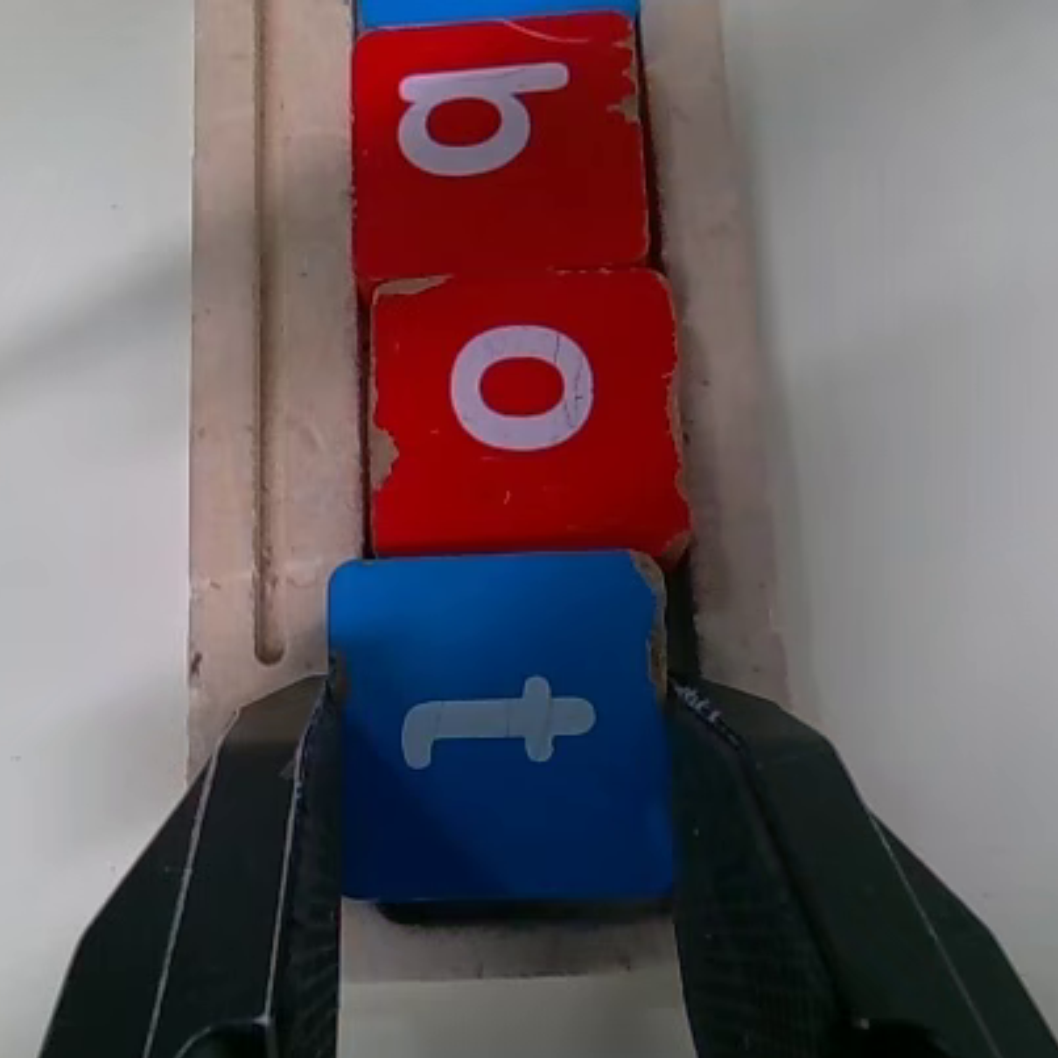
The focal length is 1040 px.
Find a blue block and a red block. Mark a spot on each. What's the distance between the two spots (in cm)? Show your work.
Blue block: pixel (500, 681), depth: about 9.6 cm
Red block: pixel (521, 434), depth: about 10.7 cm
Gap in the image plane: about 2.5 cm
Depth gap = 10.7 - 9.6 = 1.1 cm
Distance = sqrt(gap in the image plane^2 + depth gap^2) = sqrt(2.5^2 + 1.1^2) = 2.7 cm
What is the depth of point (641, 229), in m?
0.11
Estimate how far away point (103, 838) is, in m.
0.13
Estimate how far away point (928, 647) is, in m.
0.12
